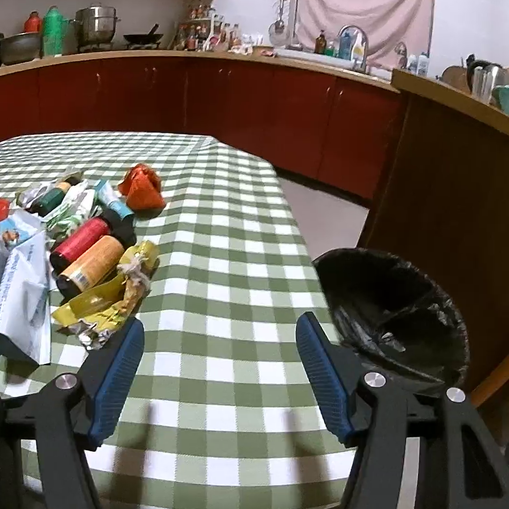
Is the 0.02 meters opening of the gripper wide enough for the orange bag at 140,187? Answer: no
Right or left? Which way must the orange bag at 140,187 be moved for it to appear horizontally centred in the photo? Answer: right
